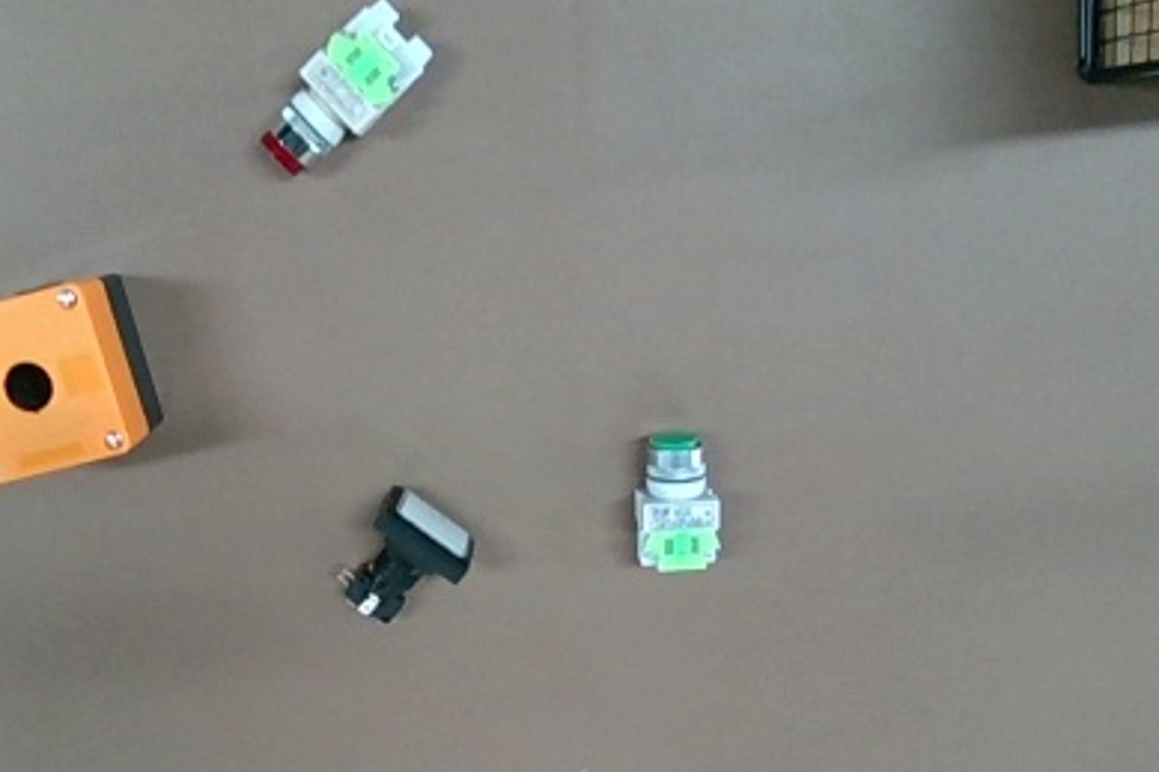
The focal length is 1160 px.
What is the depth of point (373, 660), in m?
0.604
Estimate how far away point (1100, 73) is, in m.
0.515
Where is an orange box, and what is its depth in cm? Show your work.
Pixel: (43, 371)
Edge pixels: (23, 295), (70, 465)
Span in the image = sqrt((70 - 23)^2 + (465 - 295)^2) = 176 px
True span: about 7.6 cm
Distance = focal length * true span / span in the image = 1160 * 7.6 / 176 = 50.1 cm
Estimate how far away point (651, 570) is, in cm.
59.1
